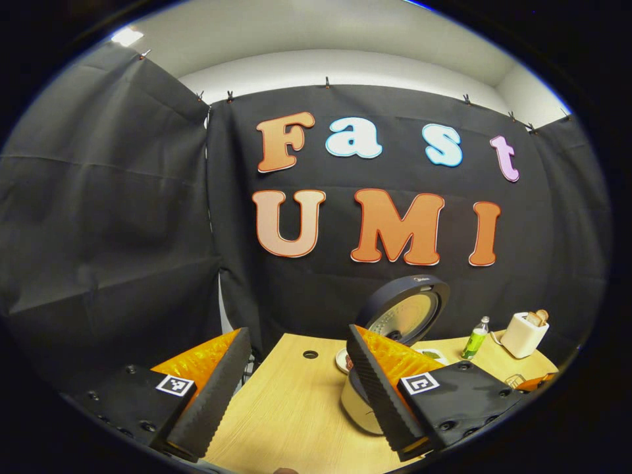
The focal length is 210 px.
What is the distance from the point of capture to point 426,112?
2.320ft

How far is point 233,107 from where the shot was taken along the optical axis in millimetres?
879

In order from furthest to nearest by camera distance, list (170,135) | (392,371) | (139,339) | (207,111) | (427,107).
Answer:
1. (207,111)
2. (427,107)
3. (170,135)
4. (139,339)
5. (392,371)

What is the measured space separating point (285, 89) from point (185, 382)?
121.0cm

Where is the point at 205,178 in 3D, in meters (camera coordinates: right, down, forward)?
(-0.543, -0.336, 0.911)

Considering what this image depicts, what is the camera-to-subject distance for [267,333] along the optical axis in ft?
3.28

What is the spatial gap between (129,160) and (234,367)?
75.2 cm

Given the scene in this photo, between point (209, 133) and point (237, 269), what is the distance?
0.84 meters

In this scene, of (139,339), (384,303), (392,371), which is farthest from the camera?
(139,339)

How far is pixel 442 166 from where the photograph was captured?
714 mm

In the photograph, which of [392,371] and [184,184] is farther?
[184,184]

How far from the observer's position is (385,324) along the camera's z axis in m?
0.38

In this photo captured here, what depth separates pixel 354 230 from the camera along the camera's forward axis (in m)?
0.80

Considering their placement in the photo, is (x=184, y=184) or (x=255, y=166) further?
(x=255, y=166)

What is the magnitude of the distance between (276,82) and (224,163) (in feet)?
1.99

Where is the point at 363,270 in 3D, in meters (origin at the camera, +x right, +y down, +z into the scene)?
(0.186, 0.150, 0.802)

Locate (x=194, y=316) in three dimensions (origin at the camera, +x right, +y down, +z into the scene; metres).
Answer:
(-0.517, 0.394, 0.742)

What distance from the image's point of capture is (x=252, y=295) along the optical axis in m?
1.01

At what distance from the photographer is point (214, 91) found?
86.5 centimetres

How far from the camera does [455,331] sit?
720 millimetres

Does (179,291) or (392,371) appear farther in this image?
(179,291)

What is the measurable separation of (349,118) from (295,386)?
114.4 cm

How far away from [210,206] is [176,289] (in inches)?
18.90
